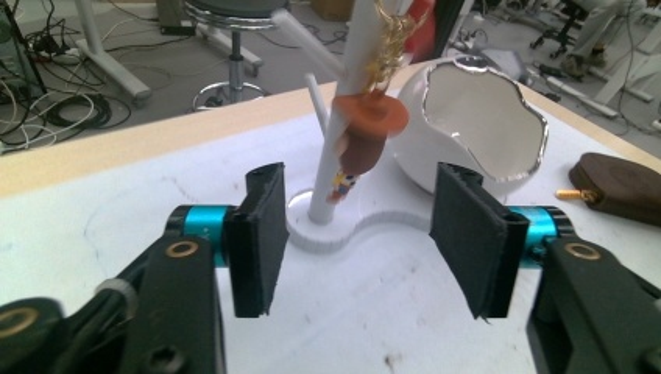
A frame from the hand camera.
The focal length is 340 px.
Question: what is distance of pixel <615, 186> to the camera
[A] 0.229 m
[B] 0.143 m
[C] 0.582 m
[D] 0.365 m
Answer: [D]

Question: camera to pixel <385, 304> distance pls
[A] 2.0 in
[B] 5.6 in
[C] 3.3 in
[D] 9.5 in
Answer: [D]

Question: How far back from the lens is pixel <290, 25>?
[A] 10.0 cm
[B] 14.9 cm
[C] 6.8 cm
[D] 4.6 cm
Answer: [B]

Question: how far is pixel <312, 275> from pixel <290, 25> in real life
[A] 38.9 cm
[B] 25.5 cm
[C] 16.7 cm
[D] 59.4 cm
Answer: [C]

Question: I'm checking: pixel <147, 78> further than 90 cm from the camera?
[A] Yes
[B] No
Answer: [A]

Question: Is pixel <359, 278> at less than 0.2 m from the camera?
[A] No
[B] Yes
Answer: [A]

